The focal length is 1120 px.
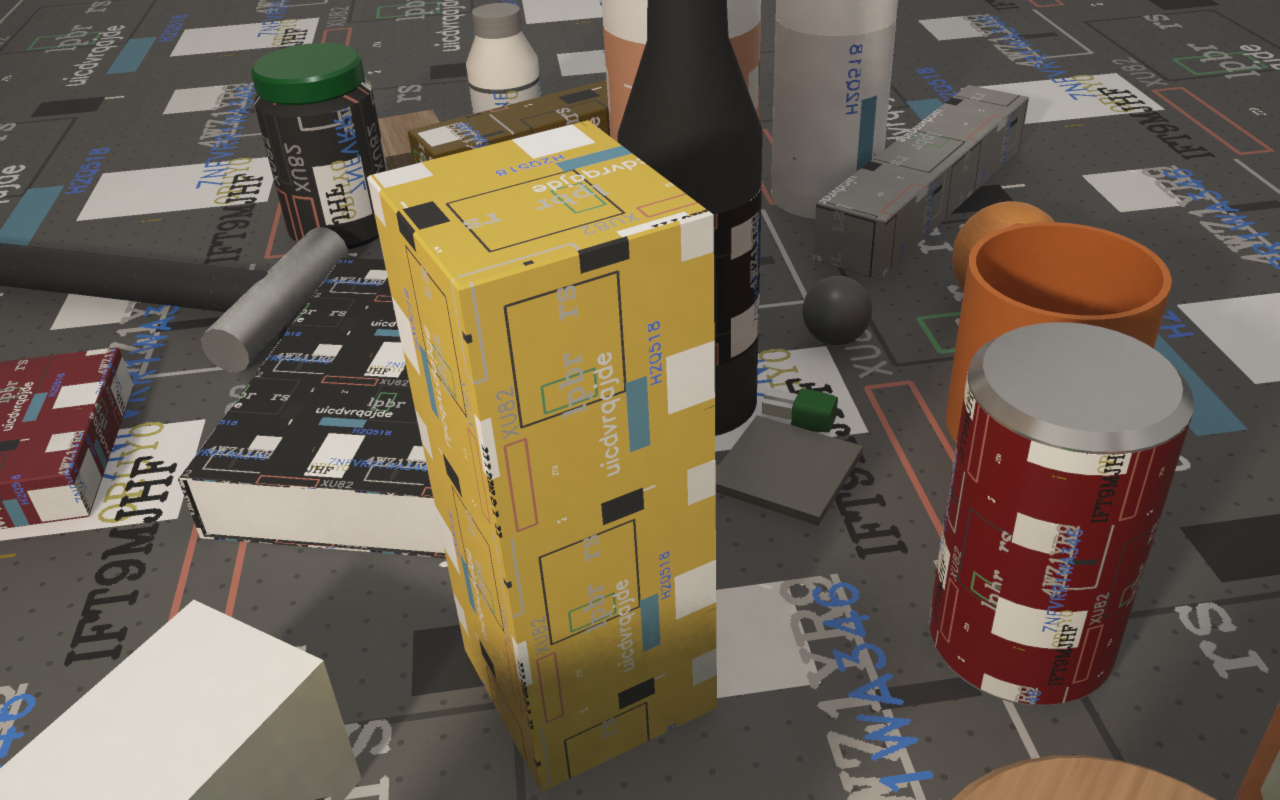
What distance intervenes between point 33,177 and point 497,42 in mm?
355

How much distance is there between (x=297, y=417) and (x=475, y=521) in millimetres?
196

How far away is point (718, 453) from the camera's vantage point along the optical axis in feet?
1.68

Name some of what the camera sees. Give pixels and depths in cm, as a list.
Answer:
- hammer (190, 288): 61.8 cm
- tile (787, 469): 49.4 cm

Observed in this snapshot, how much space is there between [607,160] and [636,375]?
0.06 metres

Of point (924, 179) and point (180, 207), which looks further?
point (180, 207)

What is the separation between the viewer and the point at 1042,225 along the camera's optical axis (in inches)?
19.65

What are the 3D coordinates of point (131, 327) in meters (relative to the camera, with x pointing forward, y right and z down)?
(0.624, -0.283, -0.040)

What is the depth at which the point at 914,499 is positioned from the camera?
483mm

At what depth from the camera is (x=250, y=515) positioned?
47.3 cm

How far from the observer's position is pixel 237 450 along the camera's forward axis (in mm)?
476

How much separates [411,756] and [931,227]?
17.21 inches

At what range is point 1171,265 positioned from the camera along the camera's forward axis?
627 millimetres

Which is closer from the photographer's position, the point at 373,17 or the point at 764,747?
the point at 764,747

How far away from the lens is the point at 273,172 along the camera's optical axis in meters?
0.66

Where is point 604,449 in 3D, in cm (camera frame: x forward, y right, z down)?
(30.7, -1.0, 1.4)

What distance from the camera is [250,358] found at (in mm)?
577

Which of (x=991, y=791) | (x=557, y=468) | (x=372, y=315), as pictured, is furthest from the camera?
(x=372, y=315)
